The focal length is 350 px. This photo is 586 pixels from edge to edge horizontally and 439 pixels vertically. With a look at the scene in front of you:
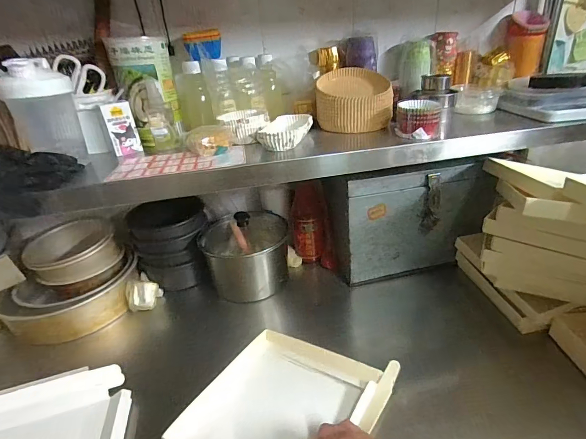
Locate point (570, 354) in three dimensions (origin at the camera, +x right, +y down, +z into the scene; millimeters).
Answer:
(453, 221, 531)

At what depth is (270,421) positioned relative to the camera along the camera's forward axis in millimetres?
515

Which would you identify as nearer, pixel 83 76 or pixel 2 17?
pixel 83 76

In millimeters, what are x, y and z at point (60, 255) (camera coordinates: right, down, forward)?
(-486, 78, 784)

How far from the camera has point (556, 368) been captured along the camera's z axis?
20.43 inches

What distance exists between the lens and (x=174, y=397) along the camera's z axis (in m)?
0.688

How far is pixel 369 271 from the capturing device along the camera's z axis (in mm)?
740

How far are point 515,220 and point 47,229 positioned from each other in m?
0.891

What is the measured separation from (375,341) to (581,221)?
19.16 inches

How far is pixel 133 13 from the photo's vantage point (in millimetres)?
680

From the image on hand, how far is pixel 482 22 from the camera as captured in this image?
776mm

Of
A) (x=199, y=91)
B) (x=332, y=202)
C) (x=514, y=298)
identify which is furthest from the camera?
(x=332, y=202)

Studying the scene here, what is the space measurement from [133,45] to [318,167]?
388 millimetres

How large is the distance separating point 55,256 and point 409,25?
91.6 centimetres

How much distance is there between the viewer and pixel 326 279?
835mm

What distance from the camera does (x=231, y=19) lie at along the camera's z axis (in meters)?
0.723

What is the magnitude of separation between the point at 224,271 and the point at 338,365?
31.1cm

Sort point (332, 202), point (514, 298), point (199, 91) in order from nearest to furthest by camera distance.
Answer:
1. point (514, 298)
2. point (199, 91)
3. point (332, 202)

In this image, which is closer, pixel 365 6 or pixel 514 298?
pixel 514 298

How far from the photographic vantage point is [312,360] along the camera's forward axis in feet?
1.898

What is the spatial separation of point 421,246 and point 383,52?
449 millimetres

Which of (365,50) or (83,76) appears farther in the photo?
(365,50)

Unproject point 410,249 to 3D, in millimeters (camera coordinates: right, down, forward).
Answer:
(252, 64, 728)
